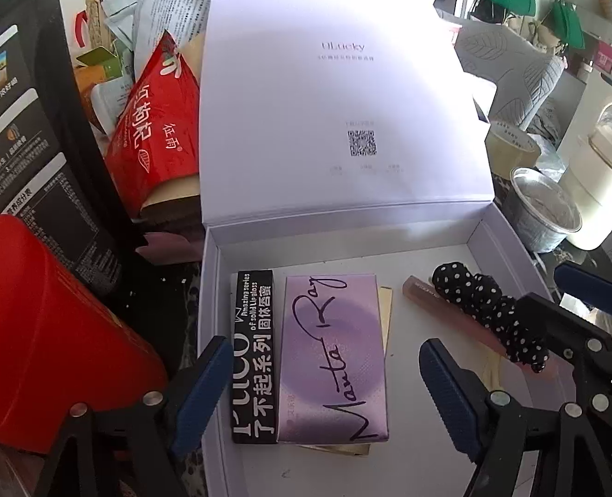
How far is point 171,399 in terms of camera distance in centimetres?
7.0

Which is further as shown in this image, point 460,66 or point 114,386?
point 460,66

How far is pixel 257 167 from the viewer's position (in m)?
0.181

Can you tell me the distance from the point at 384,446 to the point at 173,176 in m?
0.225

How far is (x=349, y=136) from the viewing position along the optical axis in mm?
185

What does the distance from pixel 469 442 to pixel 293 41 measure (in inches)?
10.24

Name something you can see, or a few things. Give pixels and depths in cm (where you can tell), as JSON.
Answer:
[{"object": "white gift box", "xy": [211, 320], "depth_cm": 15.3}, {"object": "red canister", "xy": [37, 343]}, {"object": "black pouch", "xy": [9, 135]}, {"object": "red snack bag", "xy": [153, 135], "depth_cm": 17.7}, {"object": "black lip-gloss box", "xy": [252, 357], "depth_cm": 16.2}]

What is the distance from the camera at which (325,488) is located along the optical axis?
12.6 centimetres

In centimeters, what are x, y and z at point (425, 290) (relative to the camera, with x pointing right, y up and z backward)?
(8.5, -3.0, -19.0)

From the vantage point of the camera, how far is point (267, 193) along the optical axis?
182 mm

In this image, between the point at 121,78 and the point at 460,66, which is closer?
the point at 460,66

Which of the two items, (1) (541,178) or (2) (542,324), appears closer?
(2) (542,324)

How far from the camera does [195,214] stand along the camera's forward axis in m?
0.199

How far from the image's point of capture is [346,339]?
5.21 inches

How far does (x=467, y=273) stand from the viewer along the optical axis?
0.169 m

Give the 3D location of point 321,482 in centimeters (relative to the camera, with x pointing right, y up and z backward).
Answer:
(0.7, -14.0, -12.8)

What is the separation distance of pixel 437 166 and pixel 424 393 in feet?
0.537

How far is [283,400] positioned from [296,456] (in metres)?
0.062
